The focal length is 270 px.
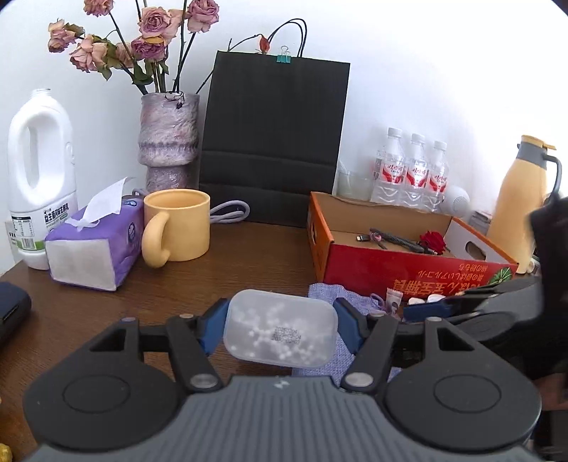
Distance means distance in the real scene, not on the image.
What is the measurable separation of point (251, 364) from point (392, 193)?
19.20 inches

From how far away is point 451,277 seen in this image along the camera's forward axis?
29.7cm

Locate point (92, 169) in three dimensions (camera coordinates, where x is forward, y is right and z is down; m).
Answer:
(0.579, -0.530, -0.191)

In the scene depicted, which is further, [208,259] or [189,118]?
[189,118]

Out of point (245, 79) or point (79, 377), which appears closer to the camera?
point (79, 377)

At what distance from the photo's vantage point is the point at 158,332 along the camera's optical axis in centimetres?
8.9

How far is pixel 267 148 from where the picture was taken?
46.9 cm

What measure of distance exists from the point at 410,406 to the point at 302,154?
1.527ft

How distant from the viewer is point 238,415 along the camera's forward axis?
47 millimetres

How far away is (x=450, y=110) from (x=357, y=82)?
25.8 cm

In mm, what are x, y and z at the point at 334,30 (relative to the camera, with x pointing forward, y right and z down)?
(458, 116, -471)

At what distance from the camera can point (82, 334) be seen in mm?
189

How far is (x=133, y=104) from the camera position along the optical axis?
520mm

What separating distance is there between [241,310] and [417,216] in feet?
1.586

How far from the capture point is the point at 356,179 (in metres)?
0.574

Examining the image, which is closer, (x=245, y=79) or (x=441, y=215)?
(x=245, y=79)

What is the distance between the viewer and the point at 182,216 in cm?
31.8

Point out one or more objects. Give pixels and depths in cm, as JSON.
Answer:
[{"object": "plastic tub", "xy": [280, 329], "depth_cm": 13.1}]
